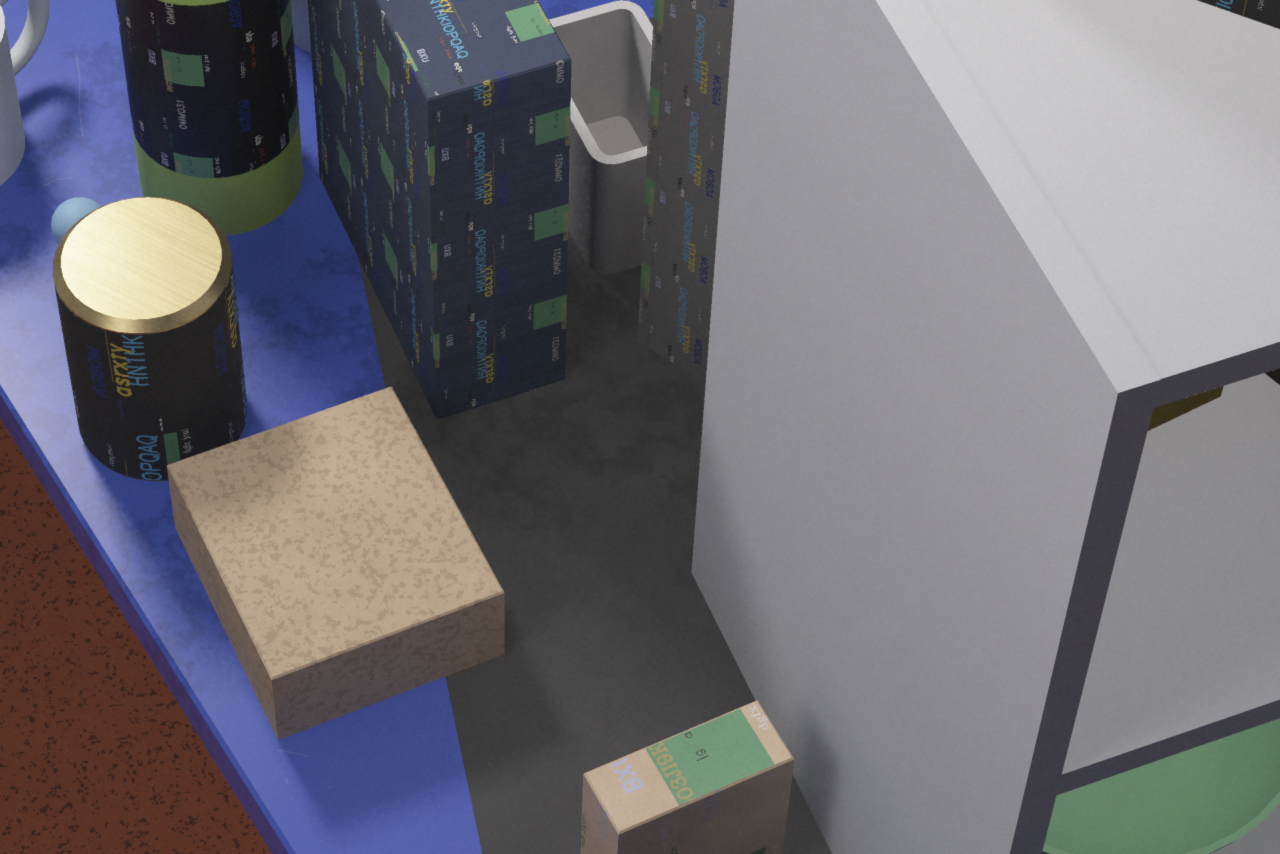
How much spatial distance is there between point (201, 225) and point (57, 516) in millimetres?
962

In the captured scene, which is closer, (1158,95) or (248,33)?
(1158,95)

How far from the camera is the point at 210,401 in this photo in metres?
1.418

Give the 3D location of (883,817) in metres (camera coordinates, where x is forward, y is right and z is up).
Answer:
(1.267, 0.092, -0.148)

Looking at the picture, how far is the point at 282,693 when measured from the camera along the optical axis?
1.346 meters

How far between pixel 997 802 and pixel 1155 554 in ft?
0.346

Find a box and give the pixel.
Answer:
[452,182]

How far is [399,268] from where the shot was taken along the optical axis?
1452mm

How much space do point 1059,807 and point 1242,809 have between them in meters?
0.073

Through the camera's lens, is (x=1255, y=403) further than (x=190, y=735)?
No

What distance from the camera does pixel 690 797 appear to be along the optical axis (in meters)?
1.262

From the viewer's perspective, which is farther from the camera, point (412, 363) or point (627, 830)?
point (412, 363)

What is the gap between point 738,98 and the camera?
46.53 inches

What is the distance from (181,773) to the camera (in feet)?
7.211

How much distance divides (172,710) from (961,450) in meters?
1.243

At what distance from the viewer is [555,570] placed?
1.428 m

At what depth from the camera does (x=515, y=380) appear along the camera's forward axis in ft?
4.839

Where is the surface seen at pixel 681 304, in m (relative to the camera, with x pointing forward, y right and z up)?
(1.462, 0.018, 0.054)
